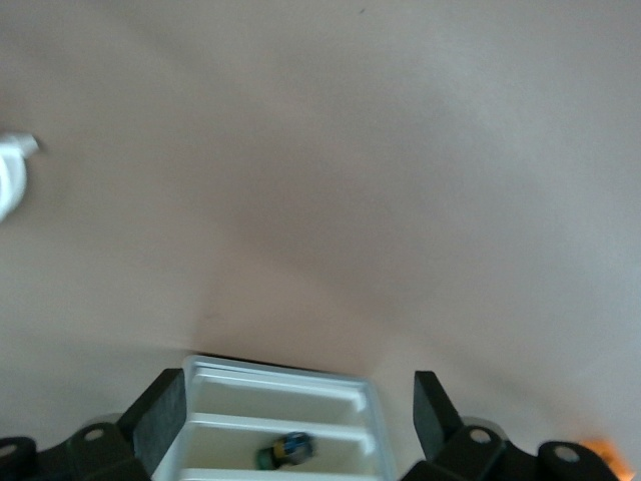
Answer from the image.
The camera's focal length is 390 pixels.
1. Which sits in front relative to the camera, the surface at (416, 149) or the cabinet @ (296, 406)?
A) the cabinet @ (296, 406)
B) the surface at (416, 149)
B
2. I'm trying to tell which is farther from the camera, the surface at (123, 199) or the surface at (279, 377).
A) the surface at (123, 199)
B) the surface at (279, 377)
B
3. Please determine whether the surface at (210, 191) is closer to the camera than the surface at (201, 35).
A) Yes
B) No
B
